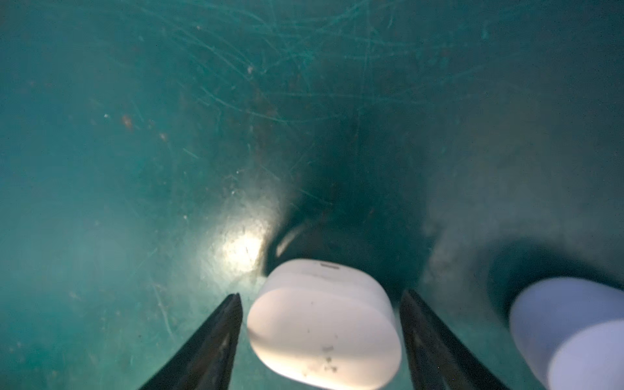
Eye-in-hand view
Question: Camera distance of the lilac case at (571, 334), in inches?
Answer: That's 2.7 in.

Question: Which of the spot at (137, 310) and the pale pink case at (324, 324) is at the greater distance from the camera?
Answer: It would be the spot at (137, 310).

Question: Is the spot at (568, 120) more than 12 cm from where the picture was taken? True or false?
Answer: false

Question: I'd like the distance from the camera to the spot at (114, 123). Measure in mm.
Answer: Somewhere near 104 mm.

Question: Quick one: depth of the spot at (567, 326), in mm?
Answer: That's 71 mm.

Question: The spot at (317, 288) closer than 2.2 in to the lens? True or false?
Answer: false

